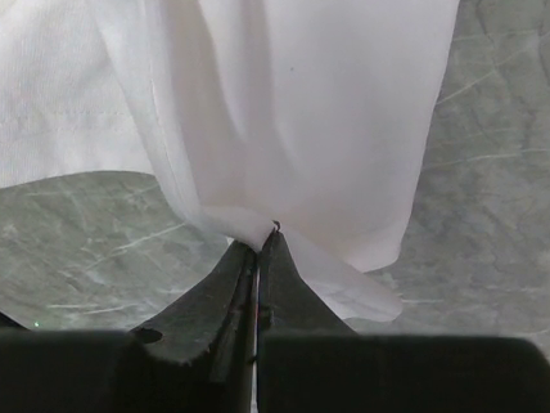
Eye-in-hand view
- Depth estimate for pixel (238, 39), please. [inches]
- Maybe 5.1 in.
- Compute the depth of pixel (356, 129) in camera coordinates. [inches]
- I'd estimate 6.3 in.
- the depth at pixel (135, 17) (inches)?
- Depth: 4.3 in.
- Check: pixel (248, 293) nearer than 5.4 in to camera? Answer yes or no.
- yes
